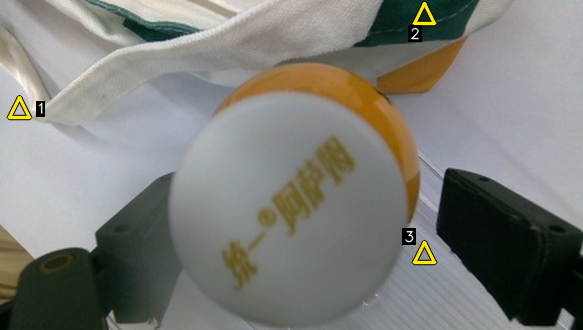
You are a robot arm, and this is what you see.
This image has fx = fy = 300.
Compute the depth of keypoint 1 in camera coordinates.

The distance between the lens and keypoint 1 is 225 mm.

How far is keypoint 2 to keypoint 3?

The distance of keypoint 2 from keypoint 3 is about 158 mm.

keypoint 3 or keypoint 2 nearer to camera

Between keypoint 3 and keypoint 2, the one closer to the camera is keypoint 2.

